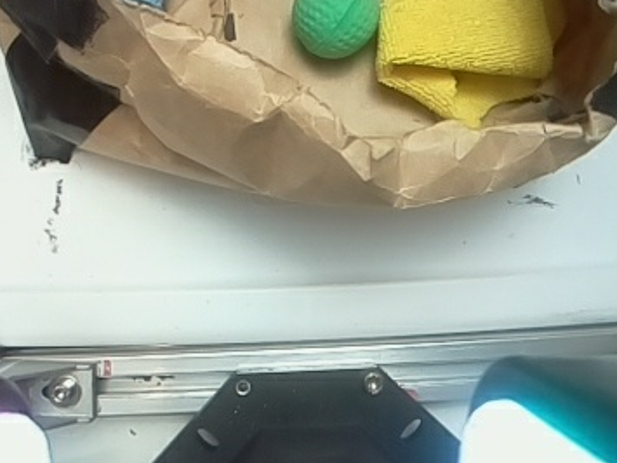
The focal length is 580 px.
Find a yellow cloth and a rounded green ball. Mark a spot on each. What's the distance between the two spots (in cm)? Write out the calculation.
Yellow cloth: at (470, 18), depth: about 25.5 cm
Rounded green ball: at (336, 13), depth: about 26.1 cm
Offset in the image plane: about 6.0 cm
Depth offset = 26.1 - 25.5 = 0.6 cm
Straight-line distance = sqrt(offset in the image plane^2 + depth offset^2) = sqrt(6.0^2 + 0.6^2) = 6.0 cm
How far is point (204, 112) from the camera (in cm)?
18.3
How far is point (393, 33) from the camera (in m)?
0.261
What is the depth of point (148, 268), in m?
0.282
